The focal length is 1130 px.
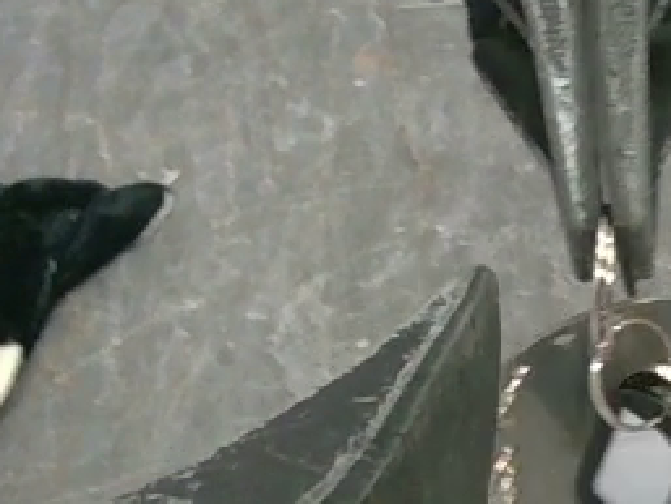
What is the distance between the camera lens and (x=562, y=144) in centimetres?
16.7

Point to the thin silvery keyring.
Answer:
[627, 359]

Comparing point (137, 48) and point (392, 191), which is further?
point (137, 48)

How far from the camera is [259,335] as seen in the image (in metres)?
0.652

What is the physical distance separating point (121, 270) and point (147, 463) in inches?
5.10

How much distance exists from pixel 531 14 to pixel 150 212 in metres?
0.565

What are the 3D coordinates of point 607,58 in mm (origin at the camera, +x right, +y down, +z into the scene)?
(40, -29, 166)

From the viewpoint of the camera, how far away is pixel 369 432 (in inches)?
3.71

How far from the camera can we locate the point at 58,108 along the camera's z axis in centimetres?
80.8

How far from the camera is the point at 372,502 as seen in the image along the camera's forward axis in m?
0.081

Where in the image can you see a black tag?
(643, 476)

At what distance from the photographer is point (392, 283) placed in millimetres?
641

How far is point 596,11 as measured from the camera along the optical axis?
167mm

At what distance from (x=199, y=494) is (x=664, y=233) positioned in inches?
21.47

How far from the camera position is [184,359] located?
0.660m

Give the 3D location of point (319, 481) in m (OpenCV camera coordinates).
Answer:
(-0.001, 0.016, 0.085)

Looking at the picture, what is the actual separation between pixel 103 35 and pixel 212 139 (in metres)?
0.147
